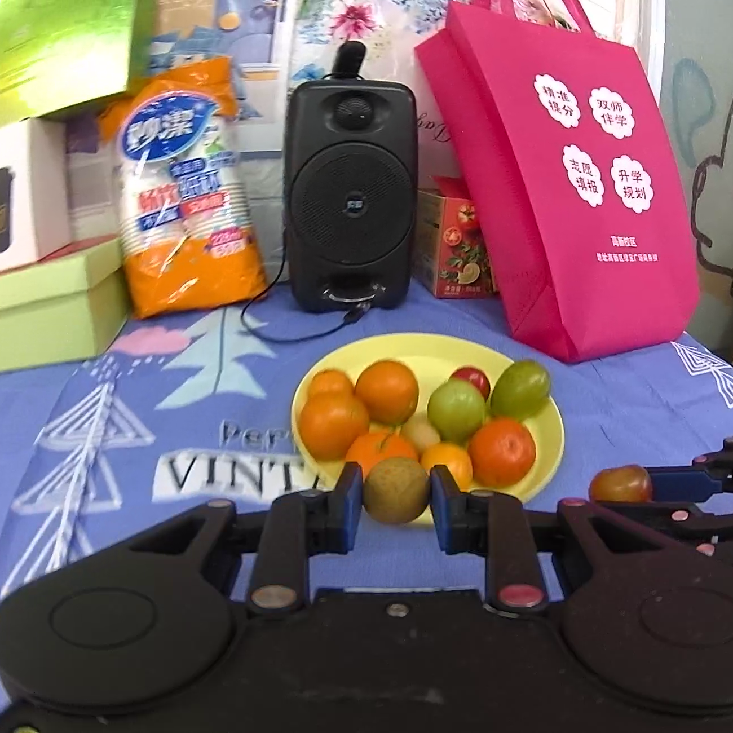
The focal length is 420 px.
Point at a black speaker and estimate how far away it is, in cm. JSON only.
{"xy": [352, 203], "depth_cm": 36.6}
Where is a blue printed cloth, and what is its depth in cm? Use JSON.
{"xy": [98, 451], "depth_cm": 22.8}
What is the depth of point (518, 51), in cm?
35.3
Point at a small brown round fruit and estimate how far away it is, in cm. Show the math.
Location: (396, 489)
Endpoints: (396, 457), (396, 524)
Size in the image = 524 - 457 = 67 px
Real size ~ 2.3 cm
Distance = focal length * real size / size in the image = 420 * 2.3 / 67 = 14.4 cm
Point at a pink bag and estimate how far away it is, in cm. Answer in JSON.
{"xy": [566, 186], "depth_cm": 36.1}
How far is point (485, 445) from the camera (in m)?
0.241
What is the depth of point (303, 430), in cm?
24.6
